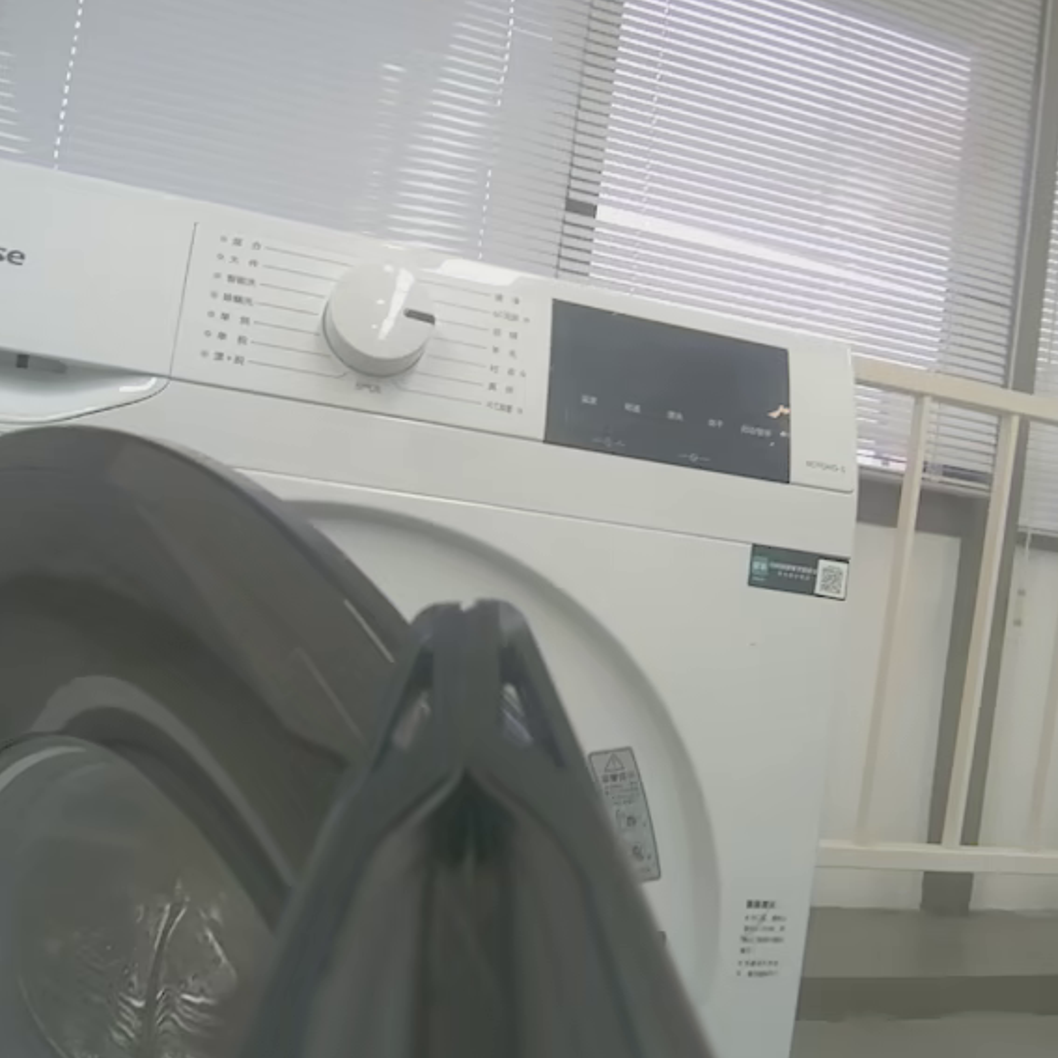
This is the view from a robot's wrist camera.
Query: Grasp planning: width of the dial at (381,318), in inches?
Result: approximately 2.1in
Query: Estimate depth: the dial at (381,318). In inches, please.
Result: approximately 17.5in
